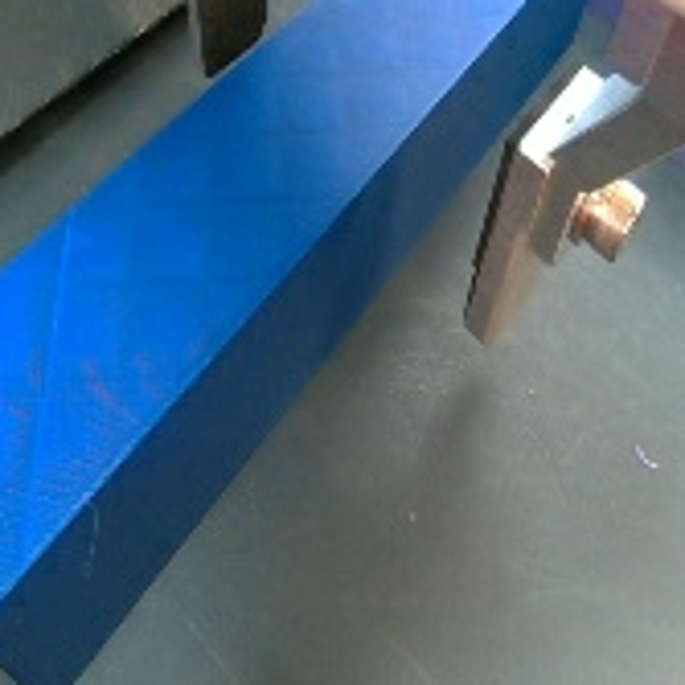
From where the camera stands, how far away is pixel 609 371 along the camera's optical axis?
153 millimetres

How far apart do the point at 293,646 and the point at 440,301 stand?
7.0 cm

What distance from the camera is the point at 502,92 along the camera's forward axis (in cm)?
16.7

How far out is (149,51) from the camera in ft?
0.621

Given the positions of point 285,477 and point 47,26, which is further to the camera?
point 47,26

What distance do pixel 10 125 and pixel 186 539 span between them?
0.309 feet

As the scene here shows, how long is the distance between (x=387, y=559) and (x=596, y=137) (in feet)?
0.232

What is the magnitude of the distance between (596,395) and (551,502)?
0.080ft

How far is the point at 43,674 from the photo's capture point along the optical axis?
0.104 meters

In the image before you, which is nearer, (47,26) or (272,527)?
(272,527)

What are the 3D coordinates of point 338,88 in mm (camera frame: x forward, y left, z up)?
(132, 1, 40)

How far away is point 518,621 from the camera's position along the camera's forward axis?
5.00 inches

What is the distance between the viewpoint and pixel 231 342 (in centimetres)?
10.5

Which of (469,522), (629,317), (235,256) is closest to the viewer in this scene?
(235,256)

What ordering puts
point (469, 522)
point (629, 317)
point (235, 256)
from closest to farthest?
1. point (235, 256)
2. point (469, 522)
3. point (629, 317)

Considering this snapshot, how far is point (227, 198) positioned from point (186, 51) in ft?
0.298

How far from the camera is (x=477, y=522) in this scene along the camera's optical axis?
135mm

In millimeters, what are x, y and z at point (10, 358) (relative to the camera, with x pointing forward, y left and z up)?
(100, 53, -2)

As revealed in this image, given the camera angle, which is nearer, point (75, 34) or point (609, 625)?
point (609, 625)

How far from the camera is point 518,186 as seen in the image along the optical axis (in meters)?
0.124

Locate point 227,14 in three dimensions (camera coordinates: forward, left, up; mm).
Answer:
(152, 28, 60)

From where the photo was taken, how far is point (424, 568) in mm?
130

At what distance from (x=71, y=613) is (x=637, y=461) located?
11.6 centimetres
